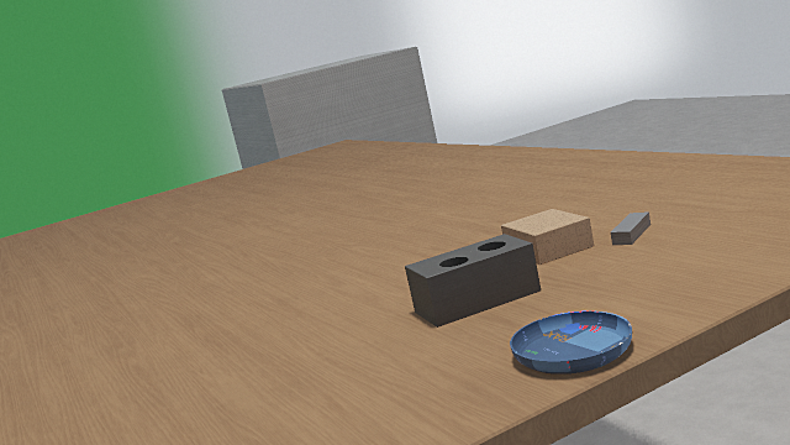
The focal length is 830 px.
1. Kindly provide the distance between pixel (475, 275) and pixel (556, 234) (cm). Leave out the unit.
15.3
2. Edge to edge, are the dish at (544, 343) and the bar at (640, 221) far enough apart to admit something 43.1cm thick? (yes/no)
No
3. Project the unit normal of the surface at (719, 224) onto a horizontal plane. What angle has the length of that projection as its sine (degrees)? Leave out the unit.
0
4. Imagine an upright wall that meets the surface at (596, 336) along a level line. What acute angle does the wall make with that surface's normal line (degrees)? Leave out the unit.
0
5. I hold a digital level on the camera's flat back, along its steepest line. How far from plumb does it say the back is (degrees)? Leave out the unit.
13
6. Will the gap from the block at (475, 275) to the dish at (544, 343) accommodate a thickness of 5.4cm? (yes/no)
Yes
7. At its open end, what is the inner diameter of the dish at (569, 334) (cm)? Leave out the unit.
9.6
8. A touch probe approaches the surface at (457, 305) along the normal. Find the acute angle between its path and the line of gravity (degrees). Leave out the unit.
90
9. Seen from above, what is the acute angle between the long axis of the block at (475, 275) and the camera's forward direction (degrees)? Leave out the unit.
72
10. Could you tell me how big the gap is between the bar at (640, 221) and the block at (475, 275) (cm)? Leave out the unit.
12.7
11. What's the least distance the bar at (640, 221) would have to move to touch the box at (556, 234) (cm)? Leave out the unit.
2.0
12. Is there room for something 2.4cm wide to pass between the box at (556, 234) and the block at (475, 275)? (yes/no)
Yes
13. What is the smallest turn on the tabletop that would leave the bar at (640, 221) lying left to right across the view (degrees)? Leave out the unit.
57
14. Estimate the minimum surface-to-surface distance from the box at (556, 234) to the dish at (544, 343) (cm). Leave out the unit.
19.2
